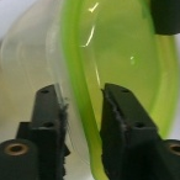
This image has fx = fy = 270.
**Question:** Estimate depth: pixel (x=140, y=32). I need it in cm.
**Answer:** 15 cm

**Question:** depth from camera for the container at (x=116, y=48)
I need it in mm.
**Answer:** 142 mm

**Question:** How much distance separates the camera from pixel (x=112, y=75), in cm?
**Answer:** 14 cm

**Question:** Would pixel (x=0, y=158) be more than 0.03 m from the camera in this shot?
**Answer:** yep

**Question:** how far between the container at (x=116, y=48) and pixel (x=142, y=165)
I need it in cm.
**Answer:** 8 cm

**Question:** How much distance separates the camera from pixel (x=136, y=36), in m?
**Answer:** 0.15 m

